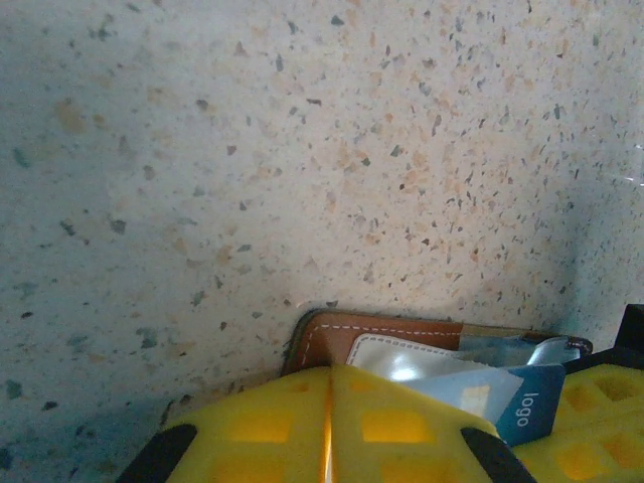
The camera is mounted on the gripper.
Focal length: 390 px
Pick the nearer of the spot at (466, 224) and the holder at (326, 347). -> The holder at (326, 347)
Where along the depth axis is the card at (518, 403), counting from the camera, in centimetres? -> 11.1 cm
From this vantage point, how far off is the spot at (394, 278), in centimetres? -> 10.0 cm
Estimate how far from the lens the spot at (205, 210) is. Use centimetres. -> 6.8 cm
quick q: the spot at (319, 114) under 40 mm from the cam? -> No
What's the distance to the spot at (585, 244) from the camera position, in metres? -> 0.157 m
